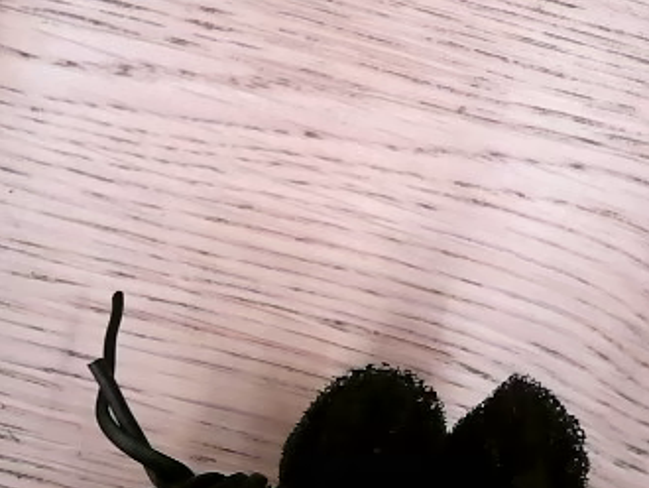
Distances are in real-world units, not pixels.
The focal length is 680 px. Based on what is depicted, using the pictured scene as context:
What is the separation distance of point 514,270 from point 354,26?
0.171 ft

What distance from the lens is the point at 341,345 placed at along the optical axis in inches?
4.64

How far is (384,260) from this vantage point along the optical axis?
0.388 feet

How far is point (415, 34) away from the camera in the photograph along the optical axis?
0.388 feet

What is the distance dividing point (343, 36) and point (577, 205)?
5.2cm

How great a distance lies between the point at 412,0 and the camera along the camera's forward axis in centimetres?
11.8

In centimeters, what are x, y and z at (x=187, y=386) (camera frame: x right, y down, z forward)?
(-2.2, 2.3, 11.9)

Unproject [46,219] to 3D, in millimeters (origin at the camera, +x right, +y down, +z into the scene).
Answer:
(-45, -5, 120)

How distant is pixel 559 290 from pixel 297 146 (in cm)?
5.3

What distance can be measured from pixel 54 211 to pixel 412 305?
0.201 feet

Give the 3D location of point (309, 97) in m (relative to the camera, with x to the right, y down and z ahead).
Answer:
(-0.003, -0.026, 0.119)

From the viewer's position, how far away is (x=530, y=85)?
0.118 meters

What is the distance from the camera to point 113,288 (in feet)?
0.392

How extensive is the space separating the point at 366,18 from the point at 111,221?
0.056 metres

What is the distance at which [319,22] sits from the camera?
0.119m

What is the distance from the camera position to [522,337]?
11.8 centimetres

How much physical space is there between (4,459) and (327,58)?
0.085m

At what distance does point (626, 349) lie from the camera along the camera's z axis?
0.118 meters
